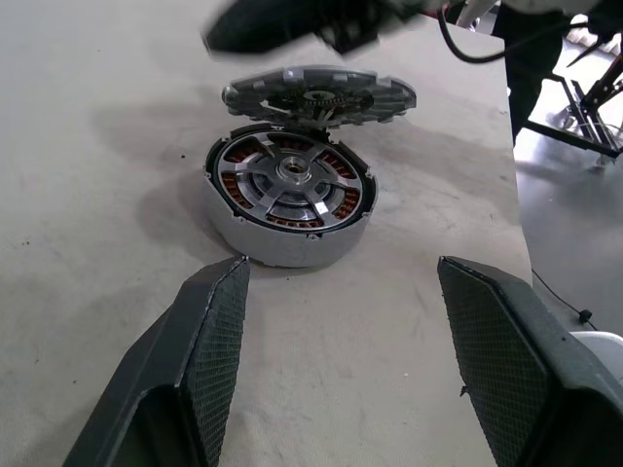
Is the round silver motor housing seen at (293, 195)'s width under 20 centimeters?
Yes
